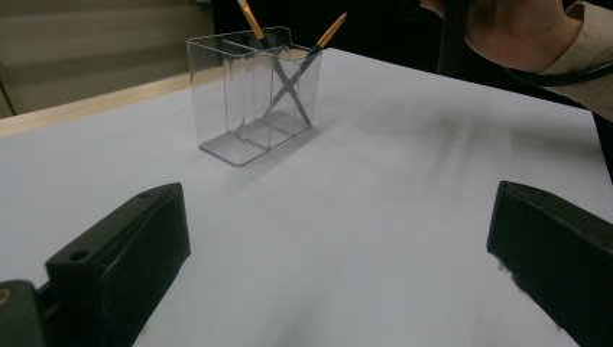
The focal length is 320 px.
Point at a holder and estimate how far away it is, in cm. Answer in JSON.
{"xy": [253, 83], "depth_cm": 25.9}
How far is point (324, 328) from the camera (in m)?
0.17
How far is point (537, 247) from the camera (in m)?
0.07
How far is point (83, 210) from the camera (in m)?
0.23
